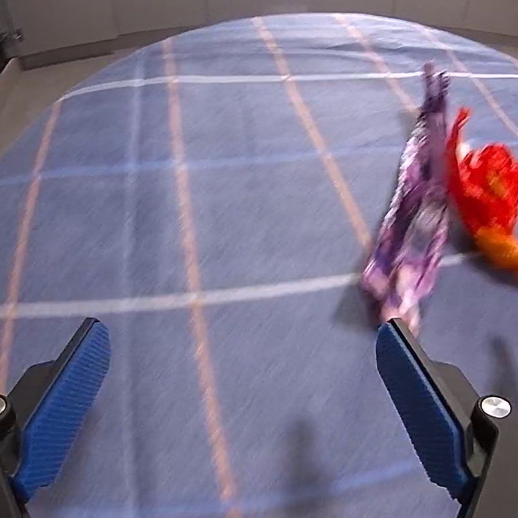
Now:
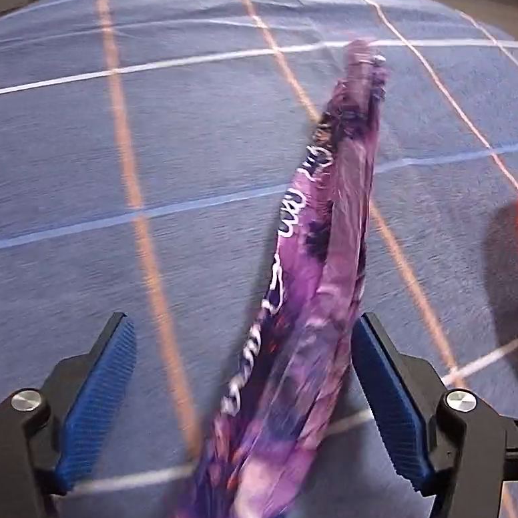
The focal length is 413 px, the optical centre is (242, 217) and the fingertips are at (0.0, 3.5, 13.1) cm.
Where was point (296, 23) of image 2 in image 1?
[398, 59]
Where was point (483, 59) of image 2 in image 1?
out of view
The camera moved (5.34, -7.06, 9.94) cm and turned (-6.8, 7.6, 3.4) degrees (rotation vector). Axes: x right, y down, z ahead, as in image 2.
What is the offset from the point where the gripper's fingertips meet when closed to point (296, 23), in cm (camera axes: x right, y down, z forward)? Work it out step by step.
Match in image 1: (398, 59)
Lens distortion: too large to triangulate
Estimated depth ~ 23.1 cm
Right of the camera ~ 3.3 cm
Down from the camera ~ -11.9 cm
From the fingertips = (right, down, depth) - fingertips = (3.3, -11.9, 23.1) - (0.0, 3.5, 13.1) = (3.3, -15.4, 10.0) cm
Between the fingers? no
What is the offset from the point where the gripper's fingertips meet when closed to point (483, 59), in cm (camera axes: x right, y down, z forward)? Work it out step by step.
Match in image 1: out of view, so can't triangulate
Estimated depth ~ 23.3 cm
Right of the camera ~ 16.5 cm
Down from the camera ~ -10.9 cm
From the fingertips = (right, down, depth) - fingertips = (16.5, -10.9, 23.3) - (0.0, 3.5, 13.1) = (16.5, -14.4, 10.2) cm
Between the fingers? no
